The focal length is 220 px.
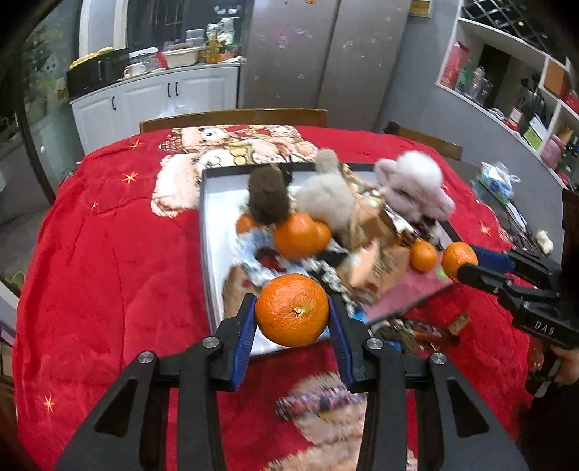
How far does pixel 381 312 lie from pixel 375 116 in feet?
4.87

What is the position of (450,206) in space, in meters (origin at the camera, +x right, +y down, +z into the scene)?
(0.195, -0.044, 0.218)

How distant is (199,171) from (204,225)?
0.12 metres

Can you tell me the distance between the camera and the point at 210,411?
0.05m

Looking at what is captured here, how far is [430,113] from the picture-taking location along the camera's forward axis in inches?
35.81

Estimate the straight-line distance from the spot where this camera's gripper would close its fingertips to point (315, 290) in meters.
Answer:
0.03

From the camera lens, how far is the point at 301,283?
0.11 metres

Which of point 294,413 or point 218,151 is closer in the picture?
point 294,413

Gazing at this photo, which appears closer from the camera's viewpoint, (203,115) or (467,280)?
(467,280)

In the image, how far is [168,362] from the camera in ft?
0.22

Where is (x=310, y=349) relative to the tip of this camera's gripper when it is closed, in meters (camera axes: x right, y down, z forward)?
(0.017, 0.056, 0.043)

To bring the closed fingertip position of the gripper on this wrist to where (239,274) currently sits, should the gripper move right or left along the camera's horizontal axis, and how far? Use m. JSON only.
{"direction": "left", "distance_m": 0.038}

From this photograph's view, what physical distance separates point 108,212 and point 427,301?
41.7 cm

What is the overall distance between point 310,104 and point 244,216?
121.0 cm

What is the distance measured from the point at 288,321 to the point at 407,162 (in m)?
0.21

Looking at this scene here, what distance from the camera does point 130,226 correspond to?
0.22 m

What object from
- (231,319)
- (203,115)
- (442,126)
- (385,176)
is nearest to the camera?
(231,319)

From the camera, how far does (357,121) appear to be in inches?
49.59

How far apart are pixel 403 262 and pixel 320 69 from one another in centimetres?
122.9

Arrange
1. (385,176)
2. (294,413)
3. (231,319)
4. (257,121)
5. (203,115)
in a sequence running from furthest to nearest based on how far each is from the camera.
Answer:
(257,121)
(203,115)
(385,176)
(294,413)
(231,319)

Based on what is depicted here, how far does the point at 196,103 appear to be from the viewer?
1201mm

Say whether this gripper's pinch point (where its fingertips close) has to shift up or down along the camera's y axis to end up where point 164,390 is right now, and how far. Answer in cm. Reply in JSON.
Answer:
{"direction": "down", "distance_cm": 2.2}

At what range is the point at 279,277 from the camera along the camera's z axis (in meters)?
0.12

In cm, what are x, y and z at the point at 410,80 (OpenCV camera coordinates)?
(73.7, -98.8, 94.2)

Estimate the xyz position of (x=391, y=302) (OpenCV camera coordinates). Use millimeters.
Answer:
(103, 61, 205)

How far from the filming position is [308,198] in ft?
0.64
